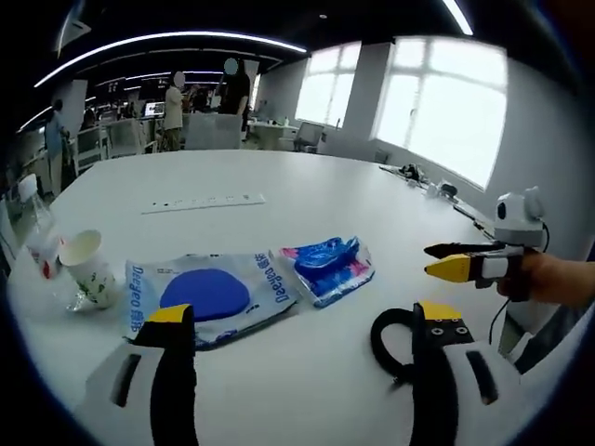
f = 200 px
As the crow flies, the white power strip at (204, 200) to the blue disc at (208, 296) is 28.0 centimetres.
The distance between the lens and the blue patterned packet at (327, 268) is 27.6 centimetres.
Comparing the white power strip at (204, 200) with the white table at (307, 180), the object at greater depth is the white table.
